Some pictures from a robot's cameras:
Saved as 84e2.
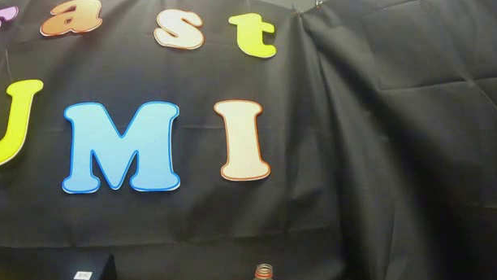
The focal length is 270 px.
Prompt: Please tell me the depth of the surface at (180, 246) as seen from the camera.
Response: 26 inches

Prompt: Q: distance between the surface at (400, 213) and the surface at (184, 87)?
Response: 32 inches

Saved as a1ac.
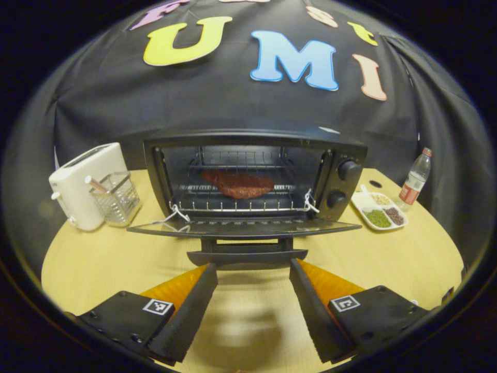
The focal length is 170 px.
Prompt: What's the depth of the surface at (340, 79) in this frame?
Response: 17 inches

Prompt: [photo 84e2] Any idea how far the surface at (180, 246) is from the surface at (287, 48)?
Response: 37 inches

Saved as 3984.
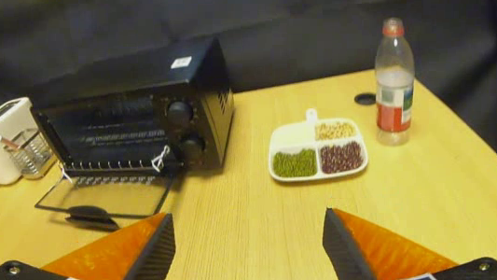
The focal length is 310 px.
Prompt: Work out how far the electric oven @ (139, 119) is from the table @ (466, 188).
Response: 24 inches

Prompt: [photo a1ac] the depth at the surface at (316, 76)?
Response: 17 inches

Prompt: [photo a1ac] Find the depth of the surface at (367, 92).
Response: 18 inches

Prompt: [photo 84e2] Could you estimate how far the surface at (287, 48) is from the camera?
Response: 41 inches

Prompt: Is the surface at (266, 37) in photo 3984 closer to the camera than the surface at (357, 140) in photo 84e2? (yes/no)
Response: Yes

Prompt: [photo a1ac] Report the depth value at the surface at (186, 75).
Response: 16 inches

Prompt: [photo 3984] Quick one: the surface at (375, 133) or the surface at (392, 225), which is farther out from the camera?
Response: The surface at (375, 133)

